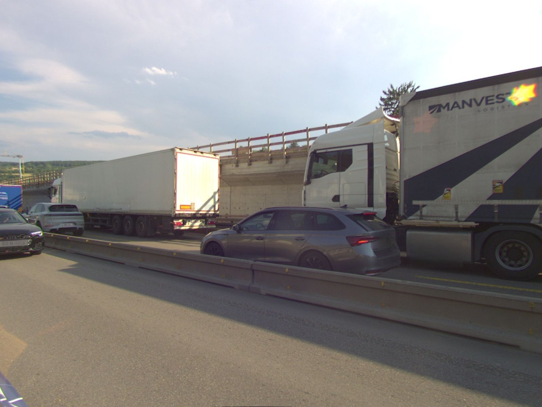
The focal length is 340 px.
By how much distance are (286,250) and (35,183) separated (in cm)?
5466

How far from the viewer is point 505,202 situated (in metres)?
6.88

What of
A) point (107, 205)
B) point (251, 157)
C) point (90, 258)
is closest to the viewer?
point (90, 258)

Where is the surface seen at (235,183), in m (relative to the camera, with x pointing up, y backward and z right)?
(1.26, -22.33, -2.33)

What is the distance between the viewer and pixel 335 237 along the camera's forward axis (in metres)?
5.79

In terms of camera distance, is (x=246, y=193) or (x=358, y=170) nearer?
(x=358, y=170)

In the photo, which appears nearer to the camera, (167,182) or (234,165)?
(167,182)

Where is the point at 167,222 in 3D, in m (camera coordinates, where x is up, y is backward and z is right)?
(-0.80, -14.60, -4.52)

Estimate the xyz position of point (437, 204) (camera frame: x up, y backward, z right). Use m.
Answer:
(-0.01, -7.69, 3.71)

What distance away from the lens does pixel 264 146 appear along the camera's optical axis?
776 inches

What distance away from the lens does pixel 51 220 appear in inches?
603

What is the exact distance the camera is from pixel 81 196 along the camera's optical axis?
67.6 feet

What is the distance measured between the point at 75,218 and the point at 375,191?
46.8 ft

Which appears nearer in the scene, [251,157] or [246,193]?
[251,157]

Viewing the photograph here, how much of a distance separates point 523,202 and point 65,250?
12424 mm

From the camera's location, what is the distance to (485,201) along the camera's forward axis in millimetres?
7082

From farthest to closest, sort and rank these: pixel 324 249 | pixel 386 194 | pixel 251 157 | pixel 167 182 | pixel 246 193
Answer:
1. pixel 246 193
2. pixel 251 157
3. pixel 167 182
4. pixel 386 194
5. pixel 324 249

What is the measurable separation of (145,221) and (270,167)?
299 inches

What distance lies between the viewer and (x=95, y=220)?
782 inches

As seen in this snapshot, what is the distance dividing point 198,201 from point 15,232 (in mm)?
6699

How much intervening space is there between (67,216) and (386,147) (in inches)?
578

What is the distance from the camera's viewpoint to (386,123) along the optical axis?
848 cm

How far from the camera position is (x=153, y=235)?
15560 millimetres
